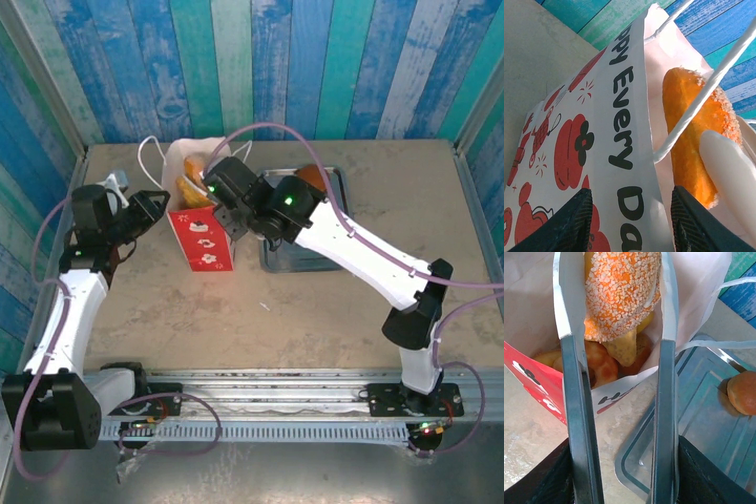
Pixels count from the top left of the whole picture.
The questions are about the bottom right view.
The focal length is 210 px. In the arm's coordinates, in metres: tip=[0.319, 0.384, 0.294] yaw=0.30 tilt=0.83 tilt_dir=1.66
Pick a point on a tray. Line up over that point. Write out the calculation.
Tray: pixel (708, 427)
Where the gripper would land: (588, 446)
Gap right in the image ≈ 0.231 m
Gap up in the image ≈ 0.034 m
Image right, in the arm's axes = (cos(yaw), sin(yaw)) = (cos(0.30), sin(0.30)) = (0.955, 0.296)
Image up, in the arm's axes = (-sin(yaw), cos(yaw)) = (-0.296, 0.955)
Move = gap right · image right + gap up · image up = 0.231 · (0.955, 0.296) + 0.034 · (-0.296, 0.955) = (0.211, 0.101) m
Goal = tip + move = (0.319, 0.384) + (0.211, 0.101) = (0.530, 0.485) m
Length of the move = √(0.211² + 0.101²) = 0.234 m
Lined up before moving (within 0.02 m)? 0.234 ≥ 0.02, so no
